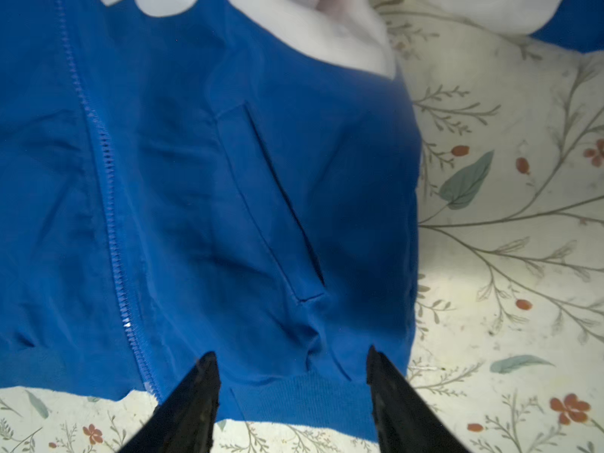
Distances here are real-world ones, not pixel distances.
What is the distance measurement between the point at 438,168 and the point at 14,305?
260mm

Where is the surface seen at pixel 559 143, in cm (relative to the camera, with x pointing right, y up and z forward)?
(12.9, 3.9, 12.8)

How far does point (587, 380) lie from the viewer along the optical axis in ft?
0.467

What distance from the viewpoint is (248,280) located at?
132 millimetres

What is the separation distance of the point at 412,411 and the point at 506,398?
0.132 m

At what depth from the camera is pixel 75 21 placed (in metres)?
0.128

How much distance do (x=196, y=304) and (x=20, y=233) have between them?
12.0 cm

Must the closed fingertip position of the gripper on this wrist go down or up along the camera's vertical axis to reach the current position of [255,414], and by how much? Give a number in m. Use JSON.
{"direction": "down", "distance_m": 0.066}

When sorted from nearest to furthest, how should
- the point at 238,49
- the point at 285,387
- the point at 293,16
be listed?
the point at 293,16 → the point at 238,49 → the point at 285,387

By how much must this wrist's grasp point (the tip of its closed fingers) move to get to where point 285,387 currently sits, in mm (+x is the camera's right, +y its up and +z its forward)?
(-10, -41, 59)

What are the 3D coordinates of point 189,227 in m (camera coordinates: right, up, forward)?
(-0.055, -0.001, 0.123)

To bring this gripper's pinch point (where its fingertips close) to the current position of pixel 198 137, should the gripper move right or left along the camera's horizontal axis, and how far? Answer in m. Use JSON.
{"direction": "left", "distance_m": 0.049}

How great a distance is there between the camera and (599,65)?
0.121 meters

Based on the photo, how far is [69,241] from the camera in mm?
148

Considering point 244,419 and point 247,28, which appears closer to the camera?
point 247,28

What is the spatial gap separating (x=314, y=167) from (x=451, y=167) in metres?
0.077

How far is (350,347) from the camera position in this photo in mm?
128

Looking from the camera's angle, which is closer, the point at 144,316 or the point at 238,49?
the point at 238,49

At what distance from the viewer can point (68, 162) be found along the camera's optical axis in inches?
5.69

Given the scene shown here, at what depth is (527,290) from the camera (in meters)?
0.140

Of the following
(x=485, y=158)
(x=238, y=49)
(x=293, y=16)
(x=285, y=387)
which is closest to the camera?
(x=293, y=16)

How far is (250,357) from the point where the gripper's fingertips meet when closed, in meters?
0.047

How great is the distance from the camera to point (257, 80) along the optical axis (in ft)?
0.364

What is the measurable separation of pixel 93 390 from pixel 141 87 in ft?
0.645

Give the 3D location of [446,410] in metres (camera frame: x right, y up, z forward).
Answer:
(0.088, -0.104, 0.157)

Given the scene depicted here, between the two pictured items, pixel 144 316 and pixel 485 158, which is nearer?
pixel 485 158

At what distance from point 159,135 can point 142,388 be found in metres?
0.166
